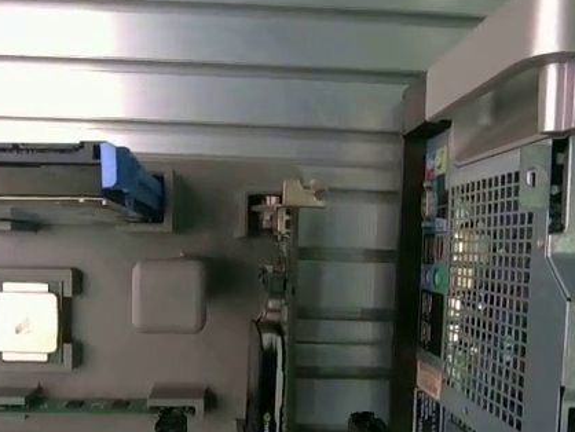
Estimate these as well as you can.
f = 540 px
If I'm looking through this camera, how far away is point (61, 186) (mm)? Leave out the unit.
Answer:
198
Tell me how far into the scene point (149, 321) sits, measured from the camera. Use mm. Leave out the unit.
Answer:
208
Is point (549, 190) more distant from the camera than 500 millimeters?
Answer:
No
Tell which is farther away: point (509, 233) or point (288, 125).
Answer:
point (288, 125)
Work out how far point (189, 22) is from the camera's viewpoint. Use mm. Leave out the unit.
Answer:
364
